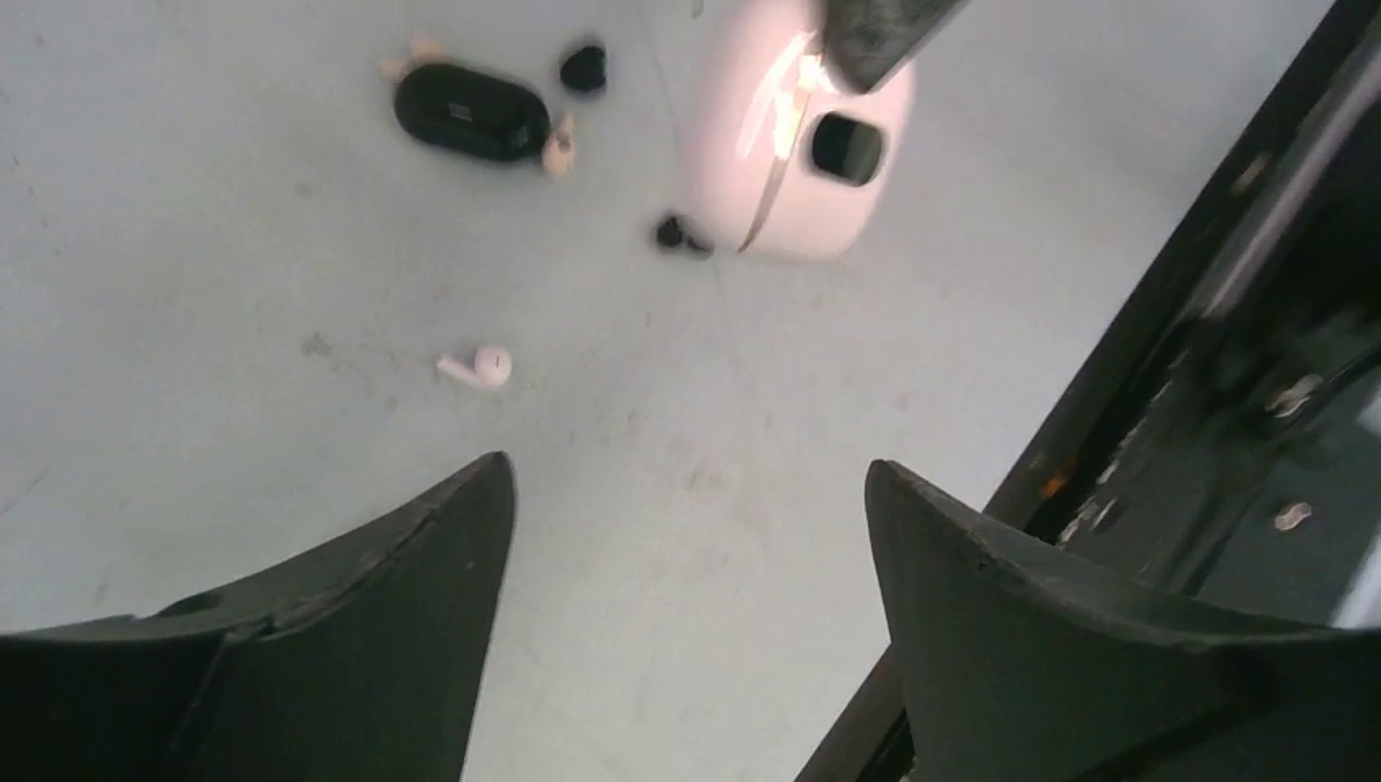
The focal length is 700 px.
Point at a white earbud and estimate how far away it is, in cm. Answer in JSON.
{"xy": [486, 375], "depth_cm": 28.7}
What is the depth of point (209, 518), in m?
0.279
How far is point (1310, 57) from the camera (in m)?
0.369
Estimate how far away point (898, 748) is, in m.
0.285
